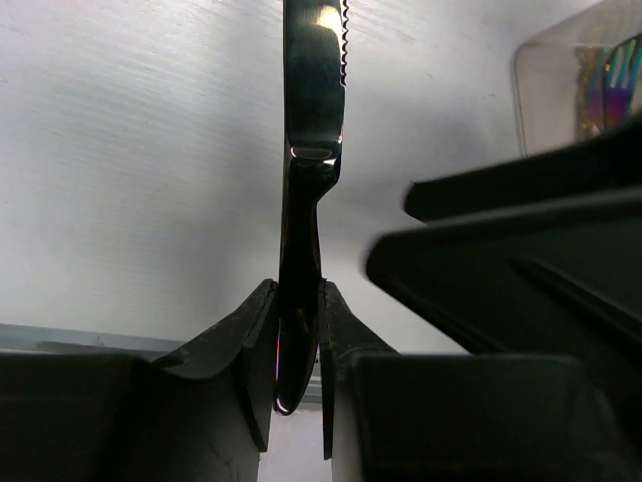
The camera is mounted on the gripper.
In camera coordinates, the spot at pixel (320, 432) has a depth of 320 millimetres.
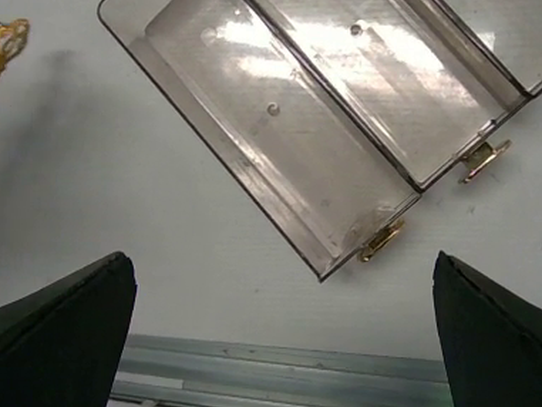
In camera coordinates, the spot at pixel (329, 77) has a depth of 386 millimetres.
